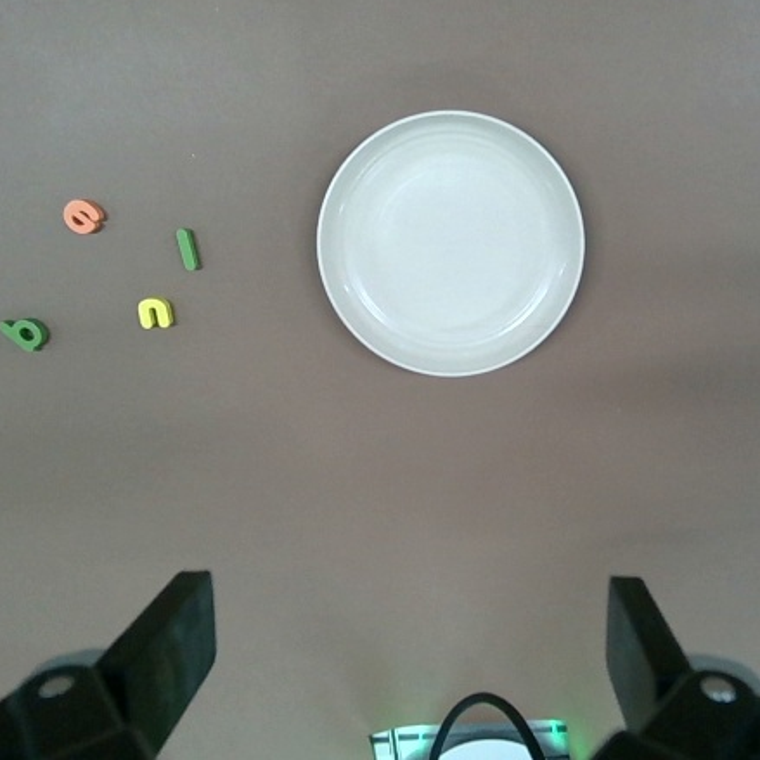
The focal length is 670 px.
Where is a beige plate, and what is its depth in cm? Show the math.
Position in the image: (450, 244)
Opposite edges: (317, 244), (586, 244)
Span in the image = 586 - 317 = 269 px
Physical span ≈ 20.0 cm
Distance from the camera = focal length × physical span / span in the image = 670 × 20.0 / 269 = 49.8 cm
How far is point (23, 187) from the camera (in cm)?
51.0
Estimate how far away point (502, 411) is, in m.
0.56
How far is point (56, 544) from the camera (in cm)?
60.8
